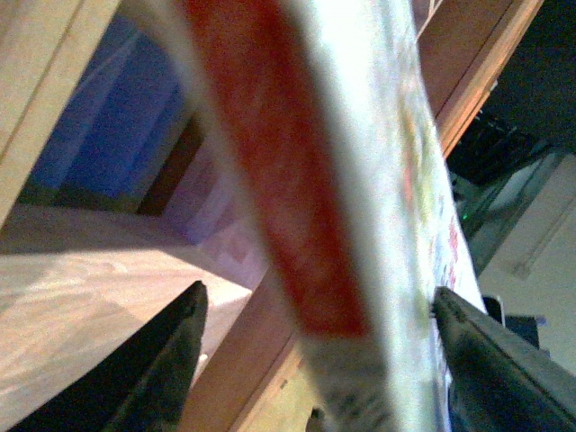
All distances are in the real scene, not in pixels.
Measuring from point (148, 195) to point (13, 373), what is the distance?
0.618 meters

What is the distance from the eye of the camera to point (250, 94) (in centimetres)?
7.0

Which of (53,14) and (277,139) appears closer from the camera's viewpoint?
(277,139)

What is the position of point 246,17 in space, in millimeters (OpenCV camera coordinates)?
(-8, -37, 65)

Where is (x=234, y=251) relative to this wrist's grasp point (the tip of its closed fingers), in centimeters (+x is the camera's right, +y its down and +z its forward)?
(-12.1, 4.3, 65.6)

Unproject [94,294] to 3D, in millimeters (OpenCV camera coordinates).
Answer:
(-237, 90, 437)

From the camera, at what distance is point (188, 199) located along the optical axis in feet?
2.658

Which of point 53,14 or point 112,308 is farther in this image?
point 112,308

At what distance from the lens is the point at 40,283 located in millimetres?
401

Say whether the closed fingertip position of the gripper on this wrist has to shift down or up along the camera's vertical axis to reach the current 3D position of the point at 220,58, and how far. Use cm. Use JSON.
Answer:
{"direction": "up", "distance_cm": 5.2}

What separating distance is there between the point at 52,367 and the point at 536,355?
1.255 feet

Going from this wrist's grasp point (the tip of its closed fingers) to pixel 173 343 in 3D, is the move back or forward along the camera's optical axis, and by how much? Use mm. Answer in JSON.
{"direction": "back", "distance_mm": 25}

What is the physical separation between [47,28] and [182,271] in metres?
0.511

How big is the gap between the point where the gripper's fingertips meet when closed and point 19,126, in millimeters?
177

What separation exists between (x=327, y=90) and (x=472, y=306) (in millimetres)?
62

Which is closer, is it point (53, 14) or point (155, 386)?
point (155, 386)

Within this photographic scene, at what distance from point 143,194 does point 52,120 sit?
740mm

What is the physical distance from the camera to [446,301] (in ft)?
0.303

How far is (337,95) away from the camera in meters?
0.070

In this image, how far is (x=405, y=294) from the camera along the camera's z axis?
0.289ft

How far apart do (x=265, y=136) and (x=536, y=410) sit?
7.3 cm

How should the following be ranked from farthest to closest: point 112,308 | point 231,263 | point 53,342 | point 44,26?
point 231,263 → point 112,308 → point 53,342 → point 44,26

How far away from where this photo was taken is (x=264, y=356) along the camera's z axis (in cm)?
76.0

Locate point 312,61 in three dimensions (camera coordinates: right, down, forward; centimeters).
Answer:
(0.5, -2.9, 6.6)

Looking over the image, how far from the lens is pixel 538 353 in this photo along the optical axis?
7.4 centimetres

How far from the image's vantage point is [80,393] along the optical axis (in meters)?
0.061

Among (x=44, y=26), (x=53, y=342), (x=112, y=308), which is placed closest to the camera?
(x=44, y=26)
